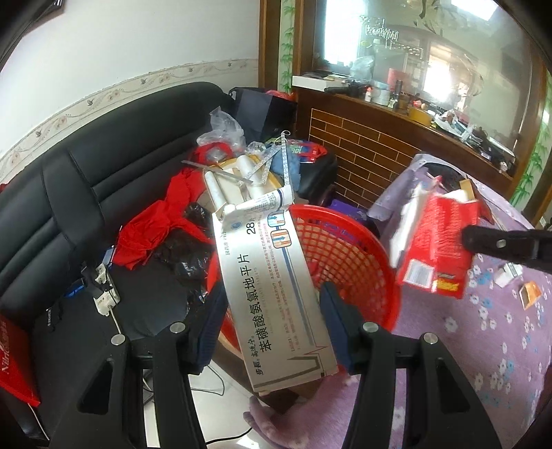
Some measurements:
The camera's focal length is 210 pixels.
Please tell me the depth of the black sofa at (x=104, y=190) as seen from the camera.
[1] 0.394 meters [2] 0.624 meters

2

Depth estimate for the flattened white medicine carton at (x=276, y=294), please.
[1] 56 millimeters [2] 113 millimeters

2

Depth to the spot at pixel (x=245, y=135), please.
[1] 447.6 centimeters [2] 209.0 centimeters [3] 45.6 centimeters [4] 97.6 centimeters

4

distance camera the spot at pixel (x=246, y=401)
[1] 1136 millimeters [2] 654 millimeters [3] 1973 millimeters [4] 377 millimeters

2

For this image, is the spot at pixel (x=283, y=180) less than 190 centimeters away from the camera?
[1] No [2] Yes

2

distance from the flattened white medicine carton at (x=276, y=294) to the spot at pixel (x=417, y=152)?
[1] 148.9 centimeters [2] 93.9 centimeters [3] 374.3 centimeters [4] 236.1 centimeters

2

